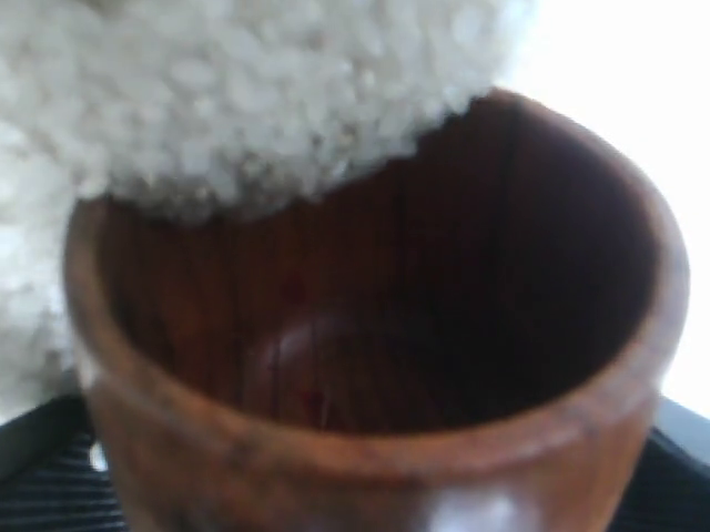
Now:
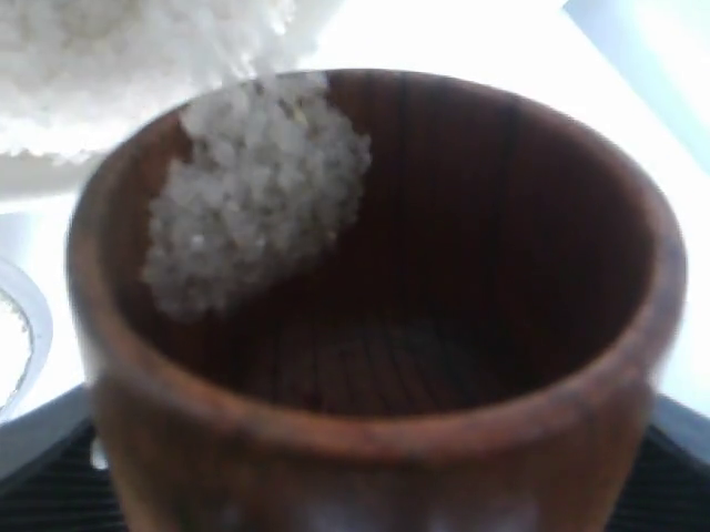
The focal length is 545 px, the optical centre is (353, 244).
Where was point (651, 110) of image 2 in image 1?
out of view
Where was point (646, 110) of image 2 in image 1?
out of view
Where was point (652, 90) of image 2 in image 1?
out of view
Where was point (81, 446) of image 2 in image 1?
on the gripper
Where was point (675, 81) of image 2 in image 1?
out of view
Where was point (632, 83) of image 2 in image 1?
out of view
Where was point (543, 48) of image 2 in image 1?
out of view
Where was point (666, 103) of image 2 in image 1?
out of view
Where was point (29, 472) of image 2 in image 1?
on the gripper
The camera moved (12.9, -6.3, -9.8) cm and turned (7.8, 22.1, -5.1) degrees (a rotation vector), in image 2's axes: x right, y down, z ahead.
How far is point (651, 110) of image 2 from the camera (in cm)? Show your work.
Same point in image 1: out of view, so can't triangulate
Depth by eye ≈ 40.4 cm
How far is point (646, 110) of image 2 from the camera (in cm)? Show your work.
Same point in image 1: out of view, so can't triangulate
Depth by eye ≈ 40.3 cm
